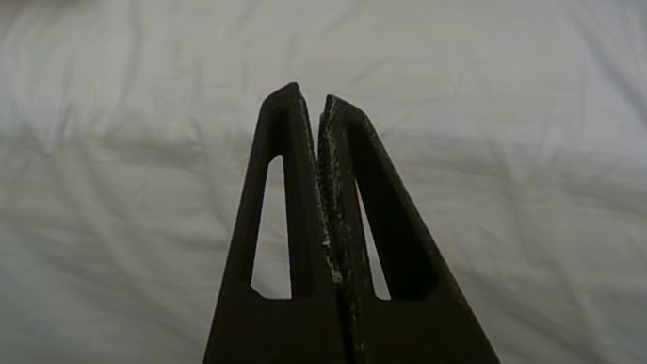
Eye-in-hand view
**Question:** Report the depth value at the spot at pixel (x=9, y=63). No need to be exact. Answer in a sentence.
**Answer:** That's 29 centimeters.

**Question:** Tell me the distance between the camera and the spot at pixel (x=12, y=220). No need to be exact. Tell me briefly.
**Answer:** 32 centimeters or so.

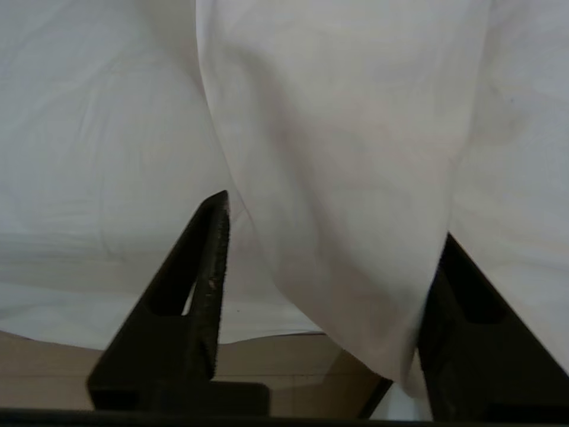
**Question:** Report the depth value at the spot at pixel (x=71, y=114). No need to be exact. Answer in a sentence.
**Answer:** That's 33 centimeters.

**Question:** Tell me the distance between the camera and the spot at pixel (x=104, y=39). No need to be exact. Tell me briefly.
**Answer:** 37 centimeters or so.

